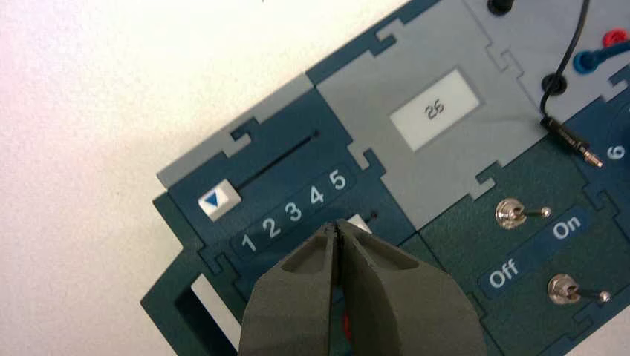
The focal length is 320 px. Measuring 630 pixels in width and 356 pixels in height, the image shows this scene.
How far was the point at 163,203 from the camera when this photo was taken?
0.174 m

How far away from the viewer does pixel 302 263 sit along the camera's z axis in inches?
3.69

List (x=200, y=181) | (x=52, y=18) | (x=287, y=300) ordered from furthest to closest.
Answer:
(x=52, y=18) > (x=200, y=181) > (x=287, y=300)

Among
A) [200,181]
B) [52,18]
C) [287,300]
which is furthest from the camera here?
[52,18]

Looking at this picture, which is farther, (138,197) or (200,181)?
(138,197)

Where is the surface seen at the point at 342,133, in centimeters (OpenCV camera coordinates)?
(1.6, -2.6, 18.0)

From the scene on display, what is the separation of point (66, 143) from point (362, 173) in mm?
243

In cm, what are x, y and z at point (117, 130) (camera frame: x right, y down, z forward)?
(-16.1, -4.1, 26.1)

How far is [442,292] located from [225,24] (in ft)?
0.875

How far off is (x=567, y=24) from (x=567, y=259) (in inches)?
5.43

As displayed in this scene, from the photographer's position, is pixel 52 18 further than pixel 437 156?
Yes

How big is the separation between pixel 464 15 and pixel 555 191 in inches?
4.53

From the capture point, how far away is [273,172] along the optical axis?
0.177m

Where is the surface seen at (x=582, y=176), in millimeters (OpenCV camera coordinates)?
(156, -2, 186)

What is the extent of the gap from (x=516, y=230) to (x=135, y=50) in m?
0.306

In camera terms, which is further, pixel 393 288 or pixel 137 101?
pixel 137 101

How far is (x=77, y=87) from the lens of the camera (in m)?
0.259

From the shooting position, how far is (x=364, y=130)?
181mm

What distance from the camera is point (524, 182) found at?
0.184 m

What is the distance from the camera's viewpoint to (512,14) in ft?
0.606

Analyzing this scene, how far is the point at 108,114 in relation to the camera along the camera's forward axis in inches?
10.26

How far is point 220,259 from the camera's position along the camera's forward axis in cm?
17.5

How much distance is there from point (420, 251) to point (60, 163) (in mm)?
282
